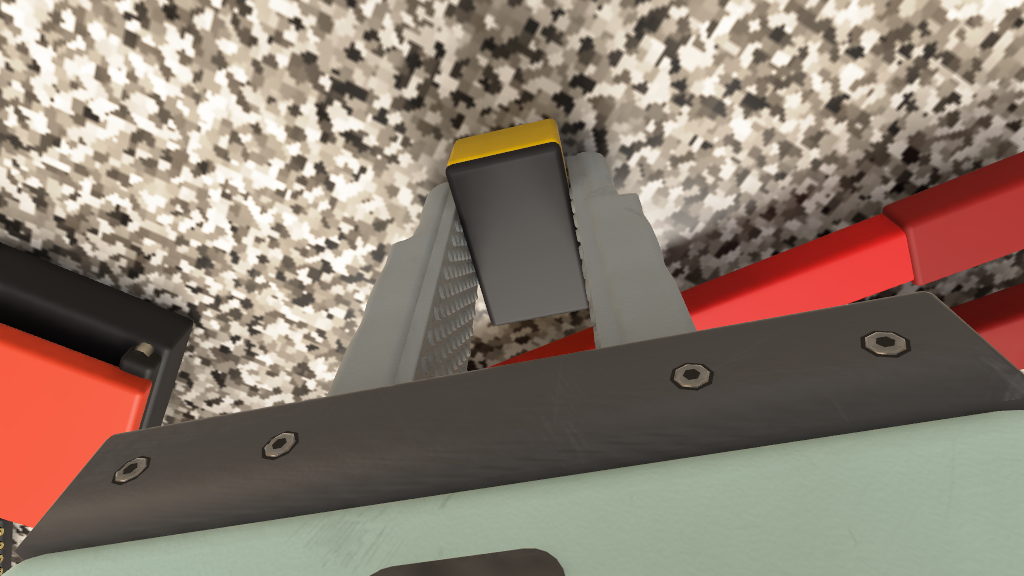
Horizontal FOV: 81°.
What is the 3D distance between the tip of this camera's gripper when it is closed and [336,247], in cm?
6.1

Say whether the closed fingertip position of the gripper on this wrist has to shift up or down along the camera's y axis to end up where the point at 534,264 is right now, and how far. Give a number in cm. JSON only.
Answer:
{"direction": "down", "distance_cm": 1.9}

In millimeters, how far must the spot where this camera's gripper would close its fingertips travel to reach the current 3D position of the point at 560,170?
34

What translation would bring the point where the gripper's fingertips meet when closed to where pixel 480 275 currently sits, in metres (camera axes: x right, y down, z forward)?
(-0.012, 0.022, -0.017)

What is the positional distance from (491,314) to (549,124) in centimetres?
5.5

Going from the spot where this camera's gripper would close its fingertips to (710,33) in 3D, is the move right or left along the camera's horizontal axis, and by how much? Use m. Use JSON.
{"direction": "right", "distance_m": 0.049}

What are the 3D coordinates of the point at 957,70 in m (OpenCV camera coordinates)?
(0.120, -0.059, 0.162)

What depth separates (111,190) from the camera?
7.24 inches

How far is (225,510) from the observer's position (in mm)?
67

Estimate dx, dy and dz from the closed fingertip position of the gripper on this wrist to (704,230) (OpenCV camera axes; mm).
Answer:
(57, 8, 3)

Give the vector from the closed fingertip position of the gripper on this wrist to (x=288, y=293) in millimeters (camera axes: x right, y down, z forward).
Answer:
(-78, 27, 18)

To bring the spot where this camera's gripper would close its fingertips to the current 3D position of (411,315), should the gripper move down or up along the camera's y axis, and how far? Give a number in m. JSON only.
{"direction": "down", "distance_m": 0.031}

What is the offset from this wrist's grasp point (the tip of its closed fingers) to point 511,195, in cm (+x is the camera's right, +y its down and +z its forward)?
(-0.3, 0.2, -2.9)

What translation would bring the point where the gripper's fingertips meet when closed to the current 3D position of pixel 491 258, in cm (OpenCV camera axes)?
(-0.9, 1.7, -2.0)

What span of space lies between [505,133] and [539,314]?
0.169 feet

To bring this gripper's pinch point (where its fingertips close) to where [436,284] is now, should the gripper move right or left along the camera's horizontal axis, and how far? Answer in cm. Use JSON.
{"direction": "left", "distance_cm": 1.9}

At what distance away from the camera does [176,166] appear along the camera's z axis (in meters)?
0.18

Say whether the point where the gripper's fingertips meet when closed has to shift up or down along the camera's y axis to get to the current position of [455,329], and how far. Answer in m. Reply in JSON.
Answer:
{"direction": "down", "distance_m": 0.035}

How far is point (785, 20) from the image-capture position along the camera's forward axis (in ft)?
0.51

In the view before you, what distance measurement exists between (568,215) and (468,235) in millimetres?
27
